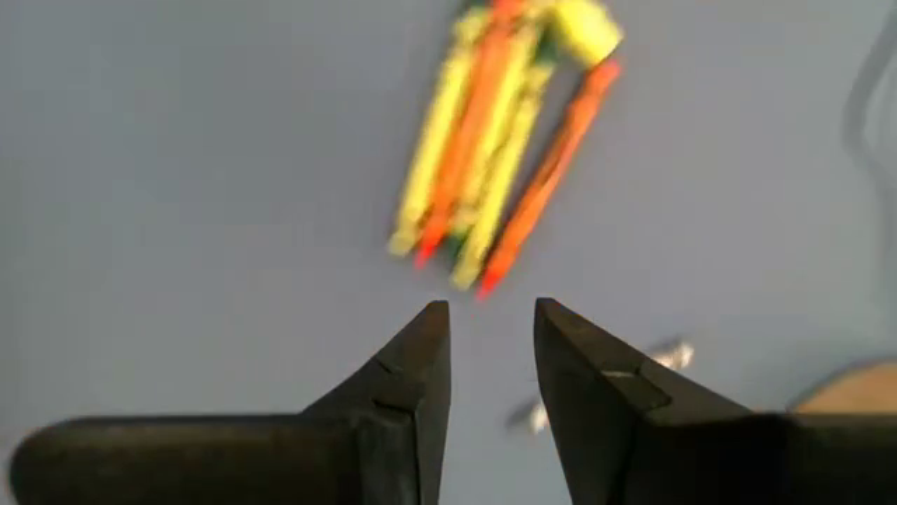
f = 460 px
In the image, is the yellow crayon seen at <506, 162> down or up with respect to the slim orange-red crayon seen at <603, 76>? down
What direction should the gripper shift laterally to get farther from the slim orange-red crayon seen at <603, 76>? left
